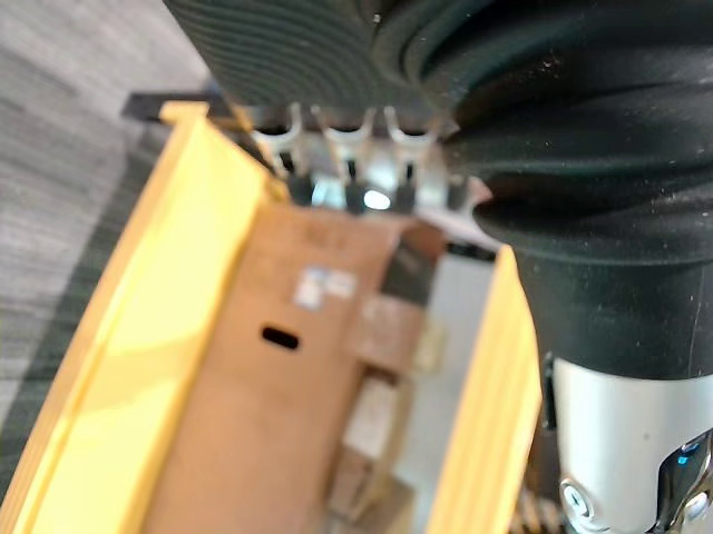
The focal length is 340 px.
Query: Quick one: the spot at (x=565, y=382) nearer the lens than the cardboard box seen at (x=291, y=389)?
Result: Yes
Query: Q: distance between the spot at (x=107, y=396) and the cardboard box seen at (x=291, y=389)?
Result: 0.240 m
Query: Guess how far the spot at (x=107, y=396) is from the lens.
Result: 0.448 m
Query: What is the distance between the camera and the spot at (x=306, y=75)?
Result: 0.065 m
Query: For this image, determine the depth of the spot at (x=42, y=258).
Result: 0.499 m
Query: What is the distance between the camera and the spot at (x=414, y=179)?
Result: 0.111 m
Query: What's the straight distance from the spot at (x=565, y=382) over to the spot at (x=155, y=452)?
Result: 0.634 m
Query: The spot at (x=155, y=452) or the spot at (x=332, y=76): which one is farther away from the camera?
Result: The spot at (x=155, y=452)
